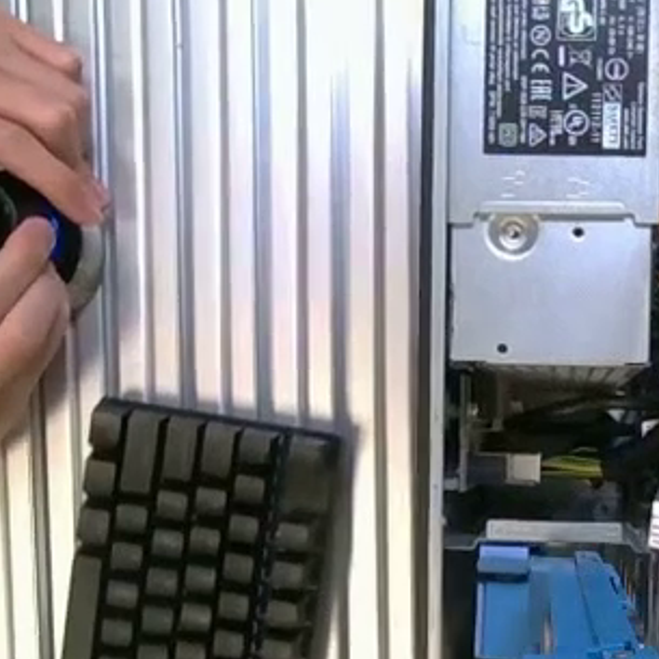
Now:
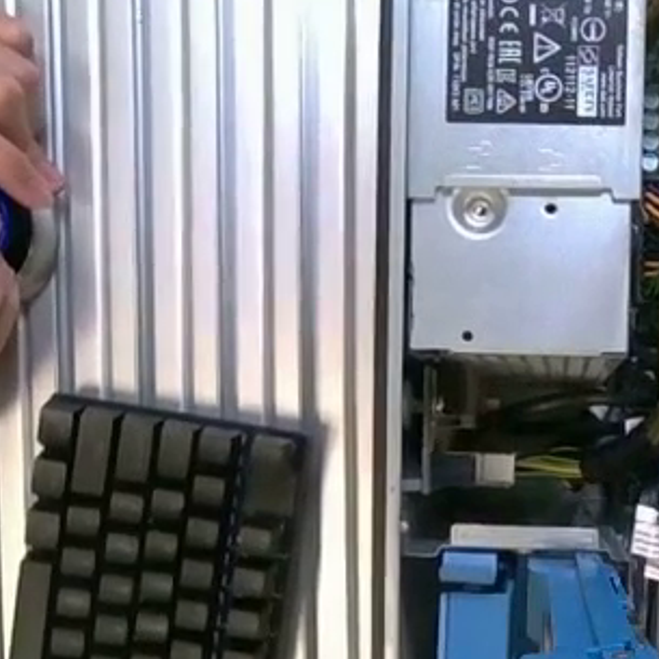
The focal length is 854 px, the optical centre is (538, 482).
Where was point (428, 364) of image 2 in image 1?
[464, 372]
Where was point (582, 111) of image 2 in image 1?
[607, 143]
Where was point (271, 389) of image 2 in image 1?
[305, 393]
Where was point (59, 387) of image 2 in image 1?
[106, 391]
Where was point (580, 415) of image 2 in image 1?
[599, 418]
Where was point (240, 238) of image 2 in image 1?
[276, 250]
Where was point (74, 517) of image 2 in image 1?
[123, 514]
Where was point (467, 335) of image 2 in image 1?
[502, 348]
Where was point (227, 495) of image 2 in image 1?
[266, 493]
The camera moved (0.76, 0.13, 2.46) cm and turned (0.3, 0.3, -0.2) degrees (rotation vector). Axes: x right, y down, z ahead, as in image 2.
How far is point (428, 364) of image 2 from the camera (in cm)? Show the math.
Match in image 1: (464, 372)
Lens distortion: small
Corrected for the turn = (464, 372) rotated by (-0.3, -0.3, 0.2) degrees = (460, 376)
Parallax in x = 460 − 428 = 32 px
Pixels from centre = 460 − 538 = -78 px
Depth = (focal length × move right − pixels from centre × move ahead) ÷ parallax = (854 × 0.76 − (-78) × 2.46) ÷ 32 = (649.04 − (-191.88)) ÷ 32 = 840.92 ÷ 32 = 26.3 cm
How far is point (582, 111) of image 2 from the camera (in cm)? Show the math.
Match in image 1: (607, 143)
Lens distortion: small
Corrected for the turn = (607, 143) rotated by (-0.3, -0.3, 0.2) degrees = (604, 149)
Parallax in y = 149 − 111 = 38 px
Pixels from centre = 149 − 482 = -333 px
Depth = (focal length × move down − pixels from centre × move ahead) ÷ parallax = (854 × 0.13 − (-333) × 2.46) ÷ 38 = (111.02 − (-819.18)) ÷ 38 = 930.2 ÷ 38 = 24.5 cm
